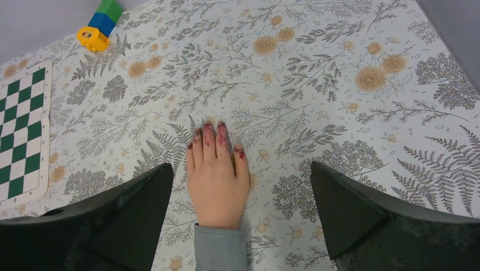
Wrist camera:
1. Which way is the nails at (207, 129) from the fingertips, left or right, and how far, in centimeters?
left 5.4
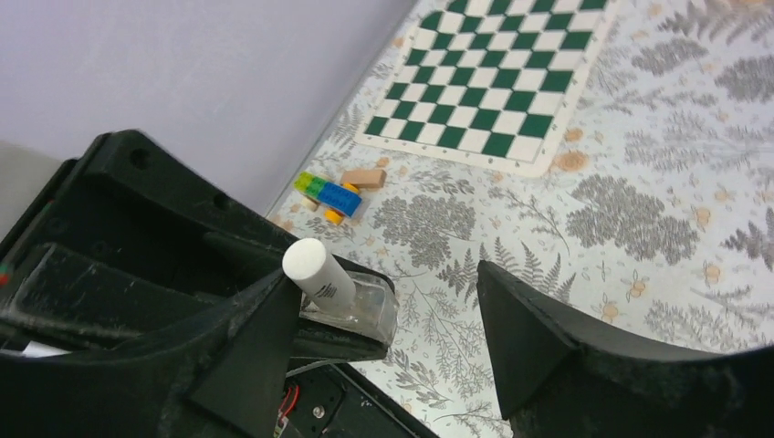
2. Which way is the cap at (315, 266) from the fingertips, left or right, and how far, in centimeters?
left 2.3
